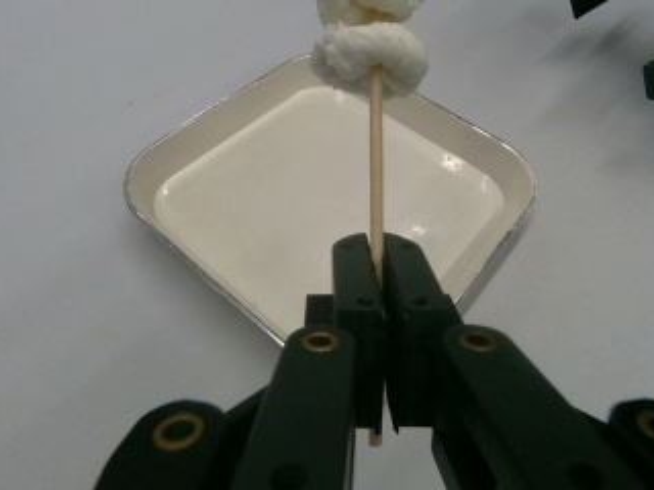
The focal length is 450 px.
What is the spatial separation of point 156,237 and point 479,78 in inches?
8.62

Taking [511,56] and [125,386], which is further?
[511,56]

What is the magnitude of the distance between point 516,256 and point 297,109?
140 mm

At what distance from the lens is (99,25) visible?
28.6cm

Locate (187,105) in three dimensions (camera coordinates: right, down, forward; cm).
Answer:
(-7.9, -7.9, 24.9)

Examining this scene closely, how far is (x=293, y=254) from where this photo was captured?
19.7 centimetres

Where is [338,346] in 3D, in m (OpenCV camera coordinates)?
(0.002, 0.016, 0.069)

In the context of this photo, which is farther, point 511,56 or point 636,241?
point 511,56

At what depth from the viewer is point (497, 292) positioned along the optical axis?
0.20 meters

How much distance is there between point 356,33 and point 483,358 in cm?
7.7

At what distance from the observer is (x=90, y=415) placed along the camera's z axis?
6.16 inches

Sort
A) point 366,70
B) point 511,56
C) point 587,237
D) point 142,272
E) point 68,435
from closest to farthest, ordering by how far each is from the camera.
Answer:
point 366,70, point 68,435, point 142,272, point 587,237, point 511,56

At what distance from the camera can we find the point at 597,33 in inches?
12.72

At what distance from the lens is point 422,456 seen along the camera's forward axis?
0.514 ft

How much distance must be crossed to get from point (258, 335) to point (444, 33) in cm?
25.2

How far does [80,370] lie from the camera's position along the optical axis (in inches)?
6.49

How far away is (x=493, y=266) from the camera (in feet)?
0.67

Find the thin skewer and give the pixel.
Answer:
(377,154)
